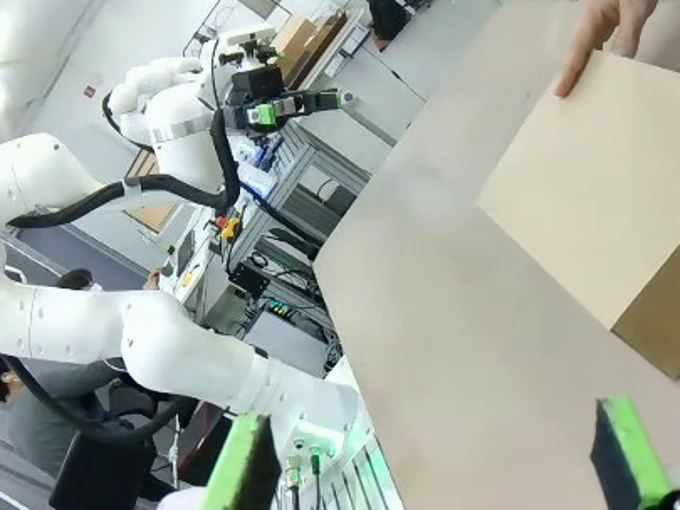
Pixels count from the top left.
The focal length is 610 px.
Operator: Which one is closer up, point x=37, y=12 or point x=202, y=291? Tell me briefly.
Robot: Point x=202, y=291.
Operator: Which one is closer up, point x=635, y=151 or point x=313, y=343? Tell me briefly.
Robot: Point x=635, y=151.
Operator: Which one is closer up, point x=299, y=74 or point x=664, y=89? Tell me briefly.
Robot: Point x=664, y=89.
